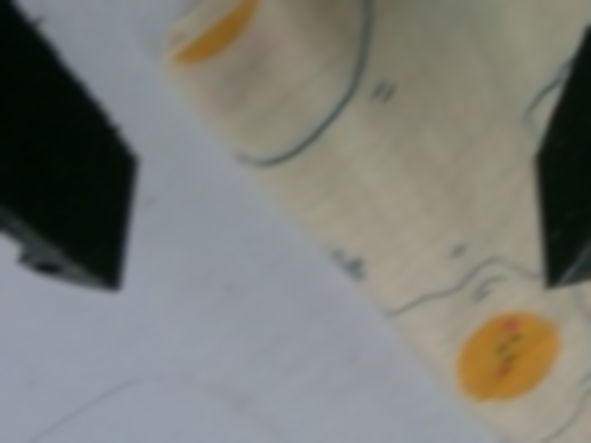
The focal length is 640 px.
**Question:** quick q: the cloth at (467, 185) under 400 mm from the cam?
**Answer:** Yes

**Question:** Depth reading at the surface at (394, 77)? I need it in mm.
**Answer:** 154

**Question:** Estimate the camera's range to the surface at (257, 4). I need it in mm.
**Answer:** 139

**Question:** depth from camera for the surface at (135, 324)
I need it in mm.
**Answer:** 202

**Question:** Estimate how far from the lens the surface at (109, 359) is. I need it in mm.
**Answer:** 209

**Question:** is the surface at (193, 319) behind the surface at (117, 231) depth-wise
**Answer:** Yes

